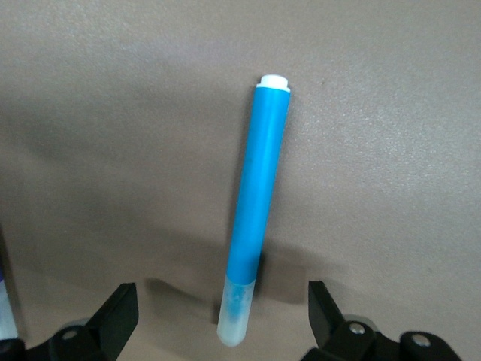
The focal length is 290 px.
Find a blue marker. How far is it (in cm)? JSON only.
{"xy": [273, 93], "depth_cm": 12.0}
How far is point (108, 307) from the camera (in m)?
0.123
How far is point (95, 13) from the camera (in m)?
0.128
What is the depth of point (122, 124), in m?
0.138
